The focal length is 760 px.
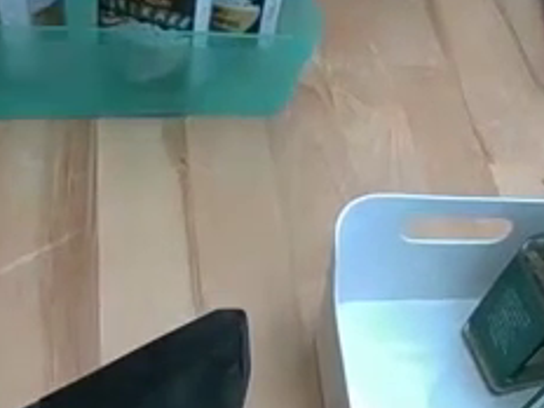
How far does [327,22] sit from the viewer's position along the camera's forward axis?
54.2 centimetres

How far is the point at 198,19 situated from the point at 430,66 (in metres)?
0.20

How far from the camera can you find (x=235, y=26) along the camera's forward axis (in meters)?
0.45

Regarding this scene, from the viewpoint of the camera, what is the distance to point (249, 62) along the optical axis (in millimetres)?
438

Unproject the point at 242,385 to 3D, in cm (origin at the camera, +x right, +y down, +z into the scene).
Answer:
(-0.4, 2.5, 10.7)

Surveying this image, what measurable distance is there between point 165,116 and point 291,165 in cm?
7.7

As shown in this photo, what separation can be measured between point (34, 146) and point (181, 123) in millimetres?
79

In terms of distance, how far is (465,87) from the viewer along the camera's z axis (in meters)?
0.53

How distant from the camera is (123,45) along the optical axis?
41.3 centimetres

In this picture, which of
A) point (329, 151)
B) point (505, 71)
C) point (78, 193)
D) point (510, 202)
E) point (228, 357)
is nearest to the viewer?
point (228, 357)

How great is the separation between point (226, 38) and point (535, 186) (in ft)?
0.71

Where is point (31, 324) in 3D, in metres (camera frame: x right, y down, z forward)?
(-0.104, 0.054, 0.367)

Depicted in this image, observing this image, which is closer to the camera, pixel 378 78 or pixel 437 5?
pixel 378 78

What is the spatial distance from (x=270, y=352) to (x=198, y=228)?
0.08 metres

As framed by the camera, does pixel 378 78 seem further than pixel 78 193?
Yes

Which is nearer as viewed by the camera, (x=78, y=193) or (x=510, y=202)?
(x=510, y=202)

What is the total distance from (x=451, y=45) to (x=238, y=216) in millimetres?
232

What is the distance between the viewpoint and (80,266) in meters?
0.39

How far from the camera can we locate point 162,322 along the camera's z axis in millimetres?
376

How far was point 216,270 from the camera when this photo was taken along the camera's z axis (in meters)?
0.40

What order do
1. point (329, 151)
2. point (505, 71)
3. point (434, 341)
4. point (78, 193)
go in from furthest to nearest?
point (505, 71) → point (329, 151) → point (78, 193) → point (434, 341)

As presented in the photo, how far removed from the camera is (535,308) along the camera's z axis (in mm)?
325

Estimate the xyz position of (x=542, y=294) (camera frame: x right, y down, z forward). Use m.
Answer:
(0.119, 0.040, 0.319)
